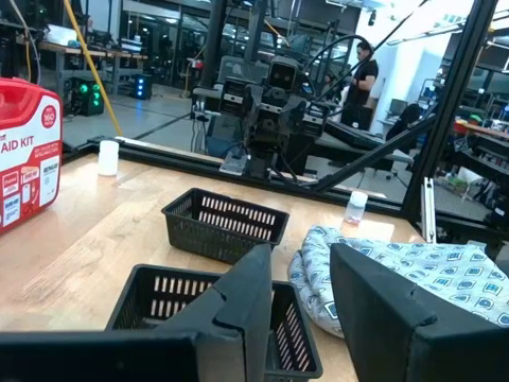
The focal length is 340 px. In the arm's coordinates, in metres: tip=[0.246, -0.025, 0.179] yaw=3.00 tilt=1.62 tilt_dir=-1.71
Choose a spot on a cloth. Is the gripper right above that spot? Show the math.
Cloth: at (452, 270)
Going straight down, the gripper lands: below the picture
Gap right in the picture ≈ 0.279 m
Gap up in the picture ≈ 0.323 m
Picture right, in the arm's axes = (cos(yaw), sin(yaw)) = (cos(3.00), sin(3.00)) = (-0.990, 0.141)
Picture up, in the arm's axes = (-sin(yaw), cos(yaw)) = (-0.141, -0.990)
Move = gap right · picture right + gap up · picture up = 0.279 · (-0.990, 0.141) + 0.323 · (-0.141, -0.990) = (-0.322, -0.280) m
Goal = tip + move = (0.246, -0.025) + (-0.322, -0.280) = (-0.076, -0.305) m
Length of the move = √((-0.322)² + (-0.280)²) = 0.427 m
Lined up (within 0.02 m)? 0.427 ≥ 0.02, so no
